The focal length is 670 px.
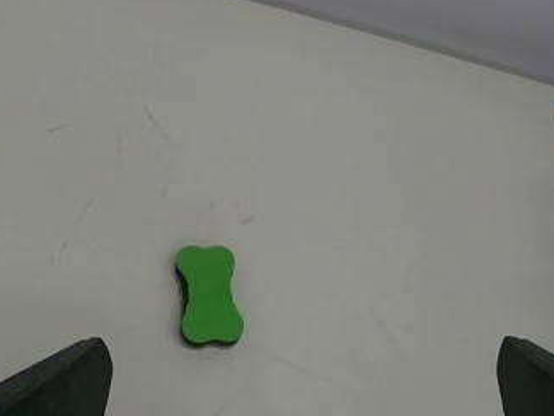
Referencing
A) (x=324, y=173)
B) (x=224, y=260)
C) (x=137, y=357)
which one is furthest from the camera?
(x=324, y=173)

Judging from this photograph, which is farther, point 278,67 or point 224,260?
point 278,67

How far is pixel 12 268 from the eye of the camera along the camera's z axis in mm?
445

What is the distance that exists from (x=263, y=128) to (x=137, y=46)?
132 millimetres

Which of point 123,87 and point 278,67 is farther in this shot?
point 278,67

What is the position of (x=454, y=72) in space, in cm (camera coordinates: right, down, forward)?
(17.6, -13.3, 67.0)

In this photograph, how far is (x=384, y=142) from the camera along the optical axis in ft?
1.933

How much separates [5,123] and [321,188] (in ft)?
0.800

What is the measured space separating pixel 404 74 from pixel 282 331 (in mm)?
311

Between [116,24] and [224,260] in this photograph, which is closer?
[224,260]

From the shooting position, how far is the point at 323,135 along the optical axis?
0.579 metres

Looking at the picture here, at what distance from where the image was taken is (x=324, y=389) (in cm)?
43.8

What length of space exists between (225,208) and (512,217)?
24.9 cm

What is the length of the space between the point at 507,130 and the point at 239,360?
1.180ft

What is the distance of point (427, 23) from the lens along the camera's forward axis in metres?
0.677

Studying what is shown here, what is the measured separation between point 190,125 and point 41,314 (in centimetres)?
20.0

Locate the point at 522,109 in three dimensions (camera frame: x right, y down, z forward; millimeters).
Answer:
(242, -96, 660)

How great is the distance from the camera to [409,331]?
0.479 m

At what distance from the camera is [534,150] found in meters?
0.628

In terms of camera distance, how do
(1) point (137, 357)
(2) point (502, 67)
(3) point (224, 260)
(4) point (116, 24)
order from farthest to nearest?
(2) point (502, 67)
(4) point (116, 24)
(3) point (224, 260)
(1) point (137, 357)

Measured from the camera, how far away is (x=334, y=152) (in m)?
0.570

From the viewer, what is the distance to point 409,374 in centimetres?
45.8

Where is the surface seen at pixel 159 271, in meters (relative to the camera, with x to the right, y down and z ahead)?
(-0.081, 0.045, 0.465)
